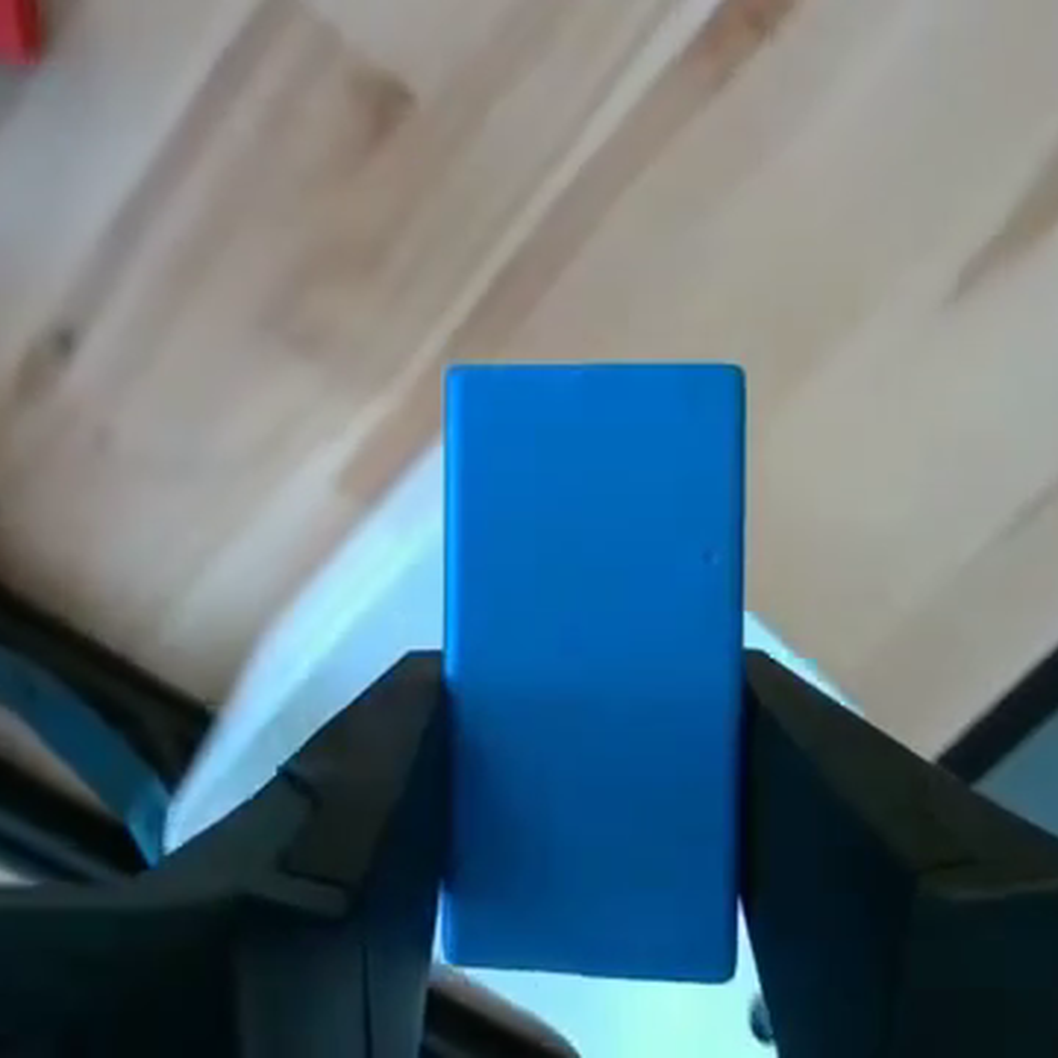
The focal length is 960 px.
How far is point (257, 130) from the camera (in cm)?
23.7
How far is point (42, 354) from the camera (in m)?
0.252
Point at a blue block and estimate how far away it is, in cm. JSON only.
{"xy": [595, 451], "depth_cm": 9.2}
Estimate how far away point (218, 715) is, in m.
0.294
